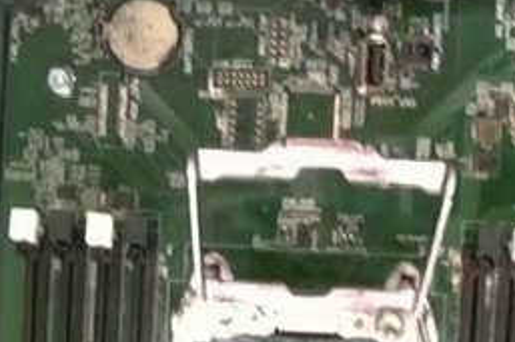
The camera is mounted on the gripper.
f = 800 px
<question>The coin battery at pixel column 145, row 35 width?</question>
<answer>Approx. 2.2 cm</answer>
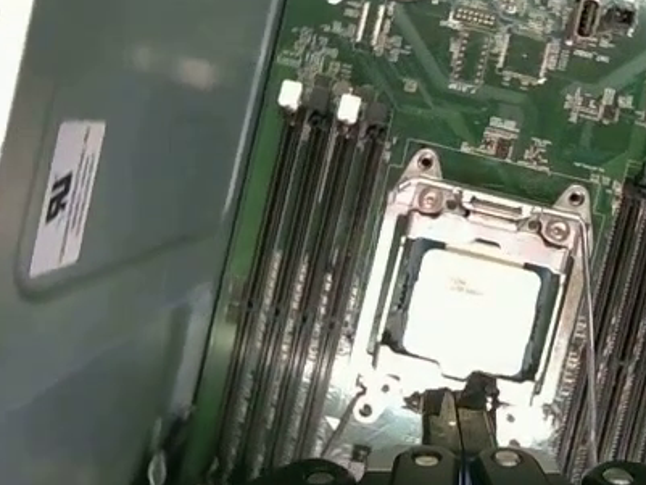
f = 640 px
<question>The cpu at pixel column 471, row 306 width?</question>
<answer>Approx. 4.4 cm</answer>
